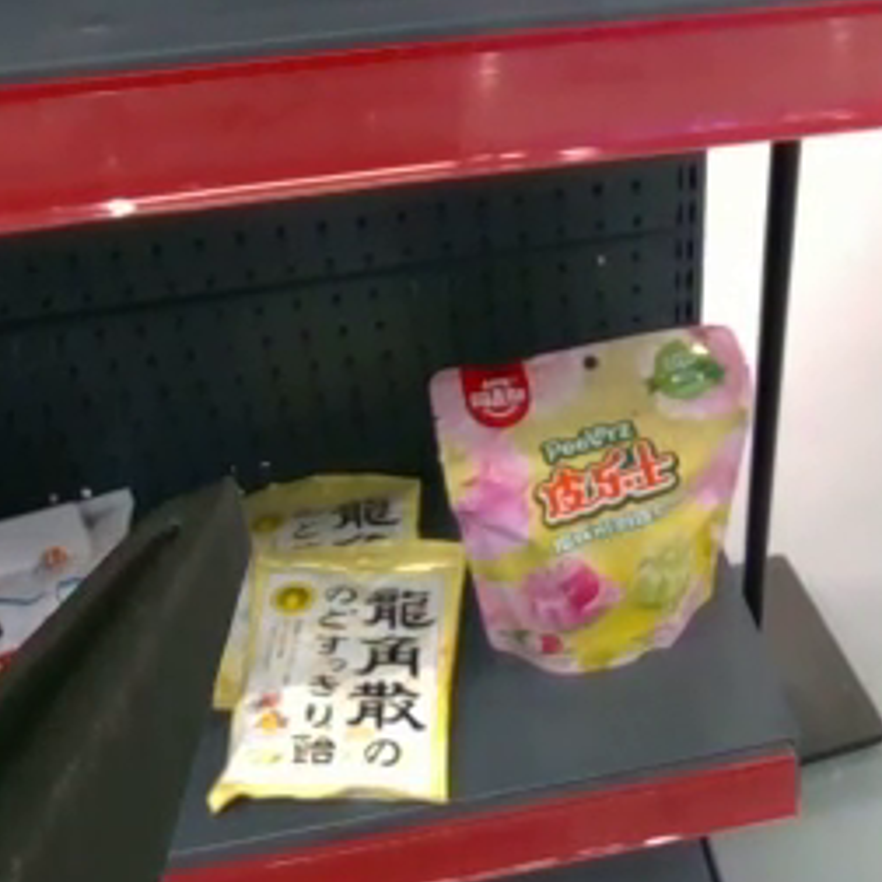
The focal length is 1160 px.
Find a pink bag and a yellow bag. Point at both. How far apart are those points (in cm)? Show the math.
Pink bag: at (596, 488), depth ≈ 63.1 cm
Yellow bag: at (337, 645), depth ≈ 69.3 cm
Difference across the image ≈ 18.0 cm
Depth difference = 69.3 - 63.1 = 6.2 cm
Straight-line distance = √(difference across the image² + depth difference²) = √(18.0² + 6.2²) = 19.0 cm
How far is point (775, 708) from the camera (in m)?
0.683
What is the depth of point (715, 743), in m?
0.665
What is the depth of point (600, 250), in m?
0.769
